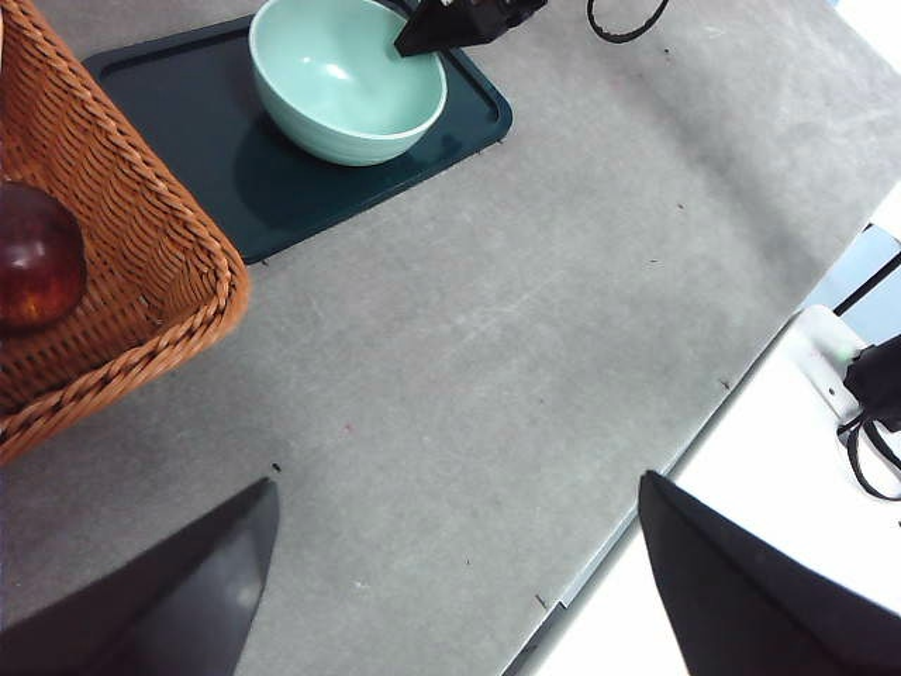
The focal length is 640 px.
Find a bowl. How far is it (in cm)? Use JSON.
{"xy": [345, 78], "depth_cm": 45.1}
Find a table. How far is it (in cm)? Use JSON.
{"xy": [466, 324], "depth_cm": 41.0}
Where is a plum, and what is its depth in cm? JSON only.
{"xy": [35, 257], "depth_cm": 27.0}
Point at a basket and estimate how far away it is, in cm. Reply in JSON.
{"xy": [140, 269], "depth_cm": 32.8}
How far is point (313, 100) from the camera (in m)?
0.441
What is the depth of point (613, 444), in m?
0.411
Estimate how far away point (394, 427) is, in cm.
36.2
